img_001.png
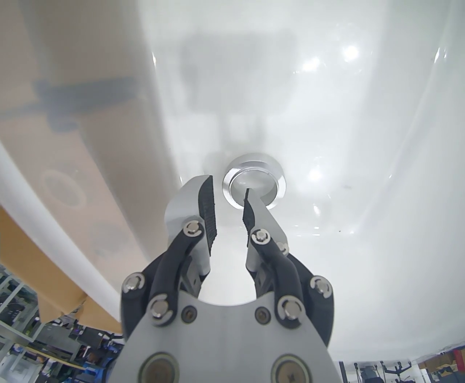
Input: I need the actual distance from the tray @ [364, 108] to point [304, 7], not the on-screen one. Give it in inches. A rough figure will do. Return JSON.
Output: {"result_in": 3}
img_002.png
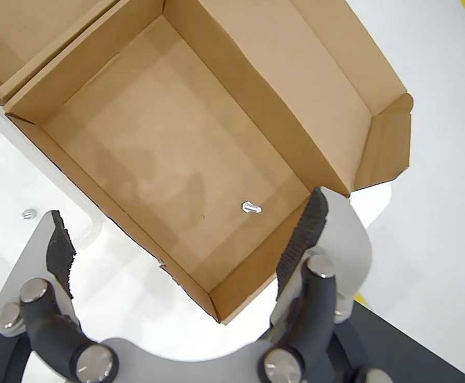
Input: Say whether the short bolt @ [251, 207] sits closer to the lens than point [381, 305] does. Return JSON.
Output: {"result": true}
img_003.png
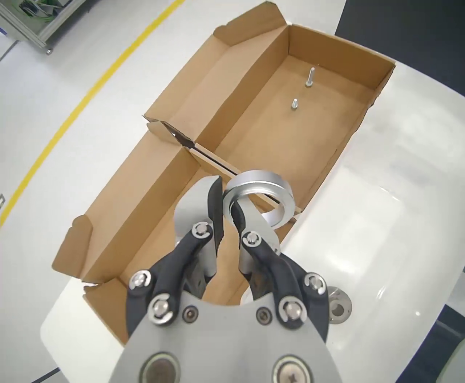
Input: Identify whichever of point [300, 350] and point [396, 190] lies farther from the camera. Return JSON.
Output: {"result": "point [396, 190]"}
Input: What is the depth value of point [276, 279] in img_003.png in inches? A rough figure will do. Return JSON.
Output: {"result_in": 3}
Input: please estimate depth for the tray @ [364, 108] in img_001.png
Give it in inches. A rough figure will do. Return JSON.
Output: {"result_in": 4}
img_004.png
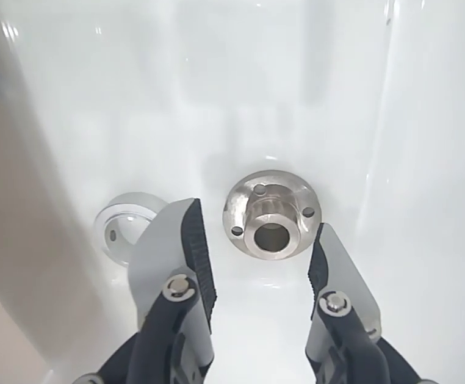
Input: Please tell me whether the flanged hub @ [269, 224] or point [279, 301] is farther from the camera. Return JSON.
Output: {"result": "point [279, 301]"}
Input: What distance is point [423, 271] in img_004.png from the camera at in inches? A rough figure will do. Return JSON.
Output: {"result_in": 7}
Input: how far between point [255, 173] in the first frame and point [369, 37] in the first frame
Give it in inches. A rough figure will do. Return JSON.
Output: {"result_in": 4}
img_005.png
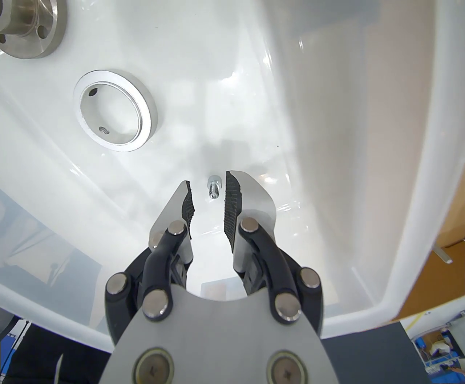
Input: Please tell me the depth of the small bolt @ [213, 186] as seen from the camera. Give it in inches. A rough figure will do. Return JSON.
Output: {"result_in": 6}
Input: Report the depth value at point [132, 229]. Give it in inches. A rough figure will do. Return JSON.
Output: {"result_in": 7}
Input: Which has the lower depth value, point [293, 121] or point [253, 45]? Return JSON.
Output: {"result": "point [253, 45]"}
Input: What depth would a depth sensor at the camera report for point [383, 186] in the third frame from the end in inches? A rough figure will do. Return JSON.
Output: {"result_in": 12}
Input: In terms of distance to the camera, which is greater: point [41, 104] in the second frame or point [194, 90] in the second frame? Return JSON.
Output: {"result": "point [194, 90] in the second frame"}
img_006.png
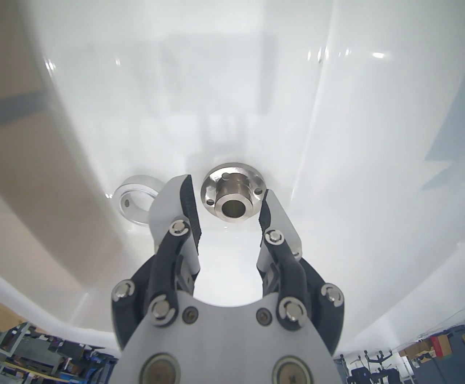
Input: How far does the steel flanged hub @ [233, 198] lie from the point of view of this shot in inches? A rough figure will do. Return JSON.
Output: {"result_in": 5}
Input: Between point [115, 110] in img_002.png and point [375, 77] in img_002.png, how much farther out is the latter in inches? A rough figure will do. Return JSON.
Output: {"result_in": 6}
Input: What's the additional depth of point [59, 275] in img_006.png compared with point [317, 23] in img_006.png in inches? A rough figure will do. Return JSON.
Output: {"result_in": 1}
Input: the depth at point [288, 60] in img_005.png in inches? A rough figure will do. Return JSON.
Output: {"result_in": 4}
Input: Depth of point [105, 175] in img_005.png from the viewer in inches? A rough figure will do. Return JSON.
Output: {"result_in": 6}
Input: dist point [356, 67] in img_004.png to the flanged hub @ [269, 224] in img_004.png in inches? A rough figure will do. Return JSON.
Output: {"result_in": 3}
